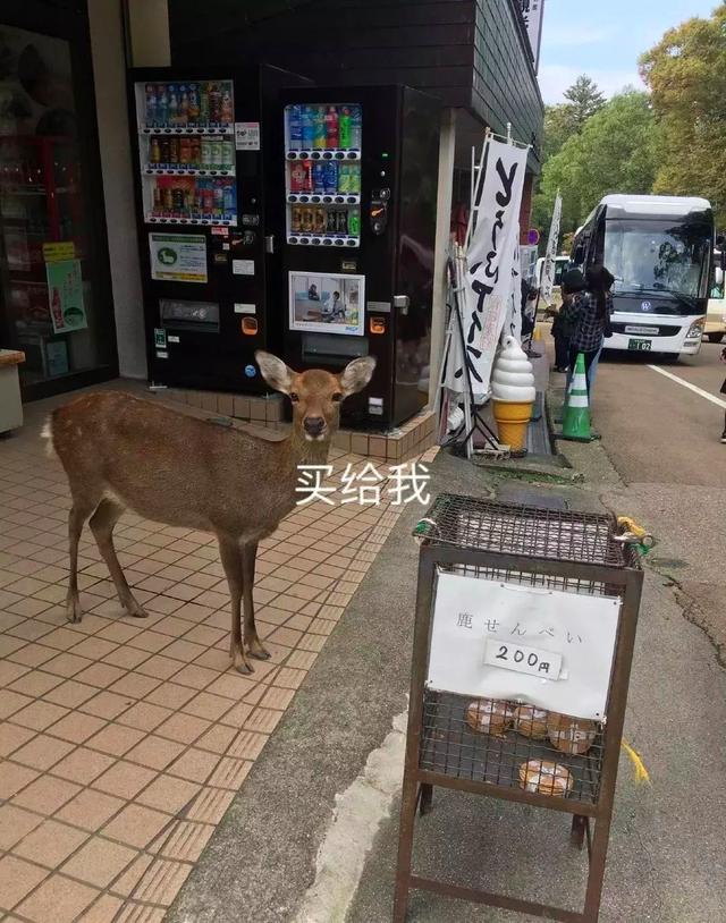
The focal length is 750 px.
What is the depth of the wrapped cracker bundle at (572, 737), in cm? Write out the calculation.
Endpoints: (546, 733), (597, 733)
Actual span: about 17.6 cm
Span in the image = 597 - 546 = 51 px
Distance from the camera = focal length * actual span / span in the image = 750 * 17.6 / 51 = 258.8 cm
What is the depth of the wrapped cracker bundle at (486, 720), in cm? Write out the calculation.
Endpoints: (465, 718), (512, 718)
Actual span: about 16.8 cm
Span in the image = 512 - 465 = 47 px
Distance from the camera = focal length * actual span / span in the image = 750 * 16.8 / 47 = 268.1 cm
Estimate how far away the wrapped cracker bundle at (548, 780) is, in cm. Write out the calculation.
Endpoints: (518, 773), (572, 783)
Actual span: about 18.7 cm
Span in the image = sqrt((572 - 518)^2 + (783 - 773)^2) = 55 px
Distance from the camera = focal length * actual span / span in the image = 750 * 18.7 / 55 = 255.0 cm
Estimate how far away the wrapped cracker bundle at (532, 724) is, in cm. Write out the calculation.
Endpoints: (529, 705), (529, 738)
Actual span: about 12.0 cm
Span in the image = 738 - 705 = 33 px
Distance from the camera = focal length * actual span / span in the image = 750 * 12.0 / 33 = 272.7 cm
